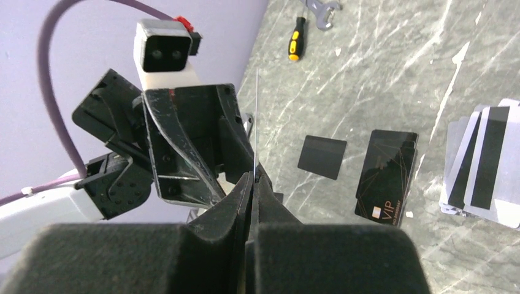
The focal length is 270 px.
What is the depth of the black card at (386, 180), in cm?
30.9
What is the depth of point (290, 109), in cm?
47.4
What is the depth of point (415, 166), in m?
0.27
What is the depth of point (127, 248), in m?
0.03
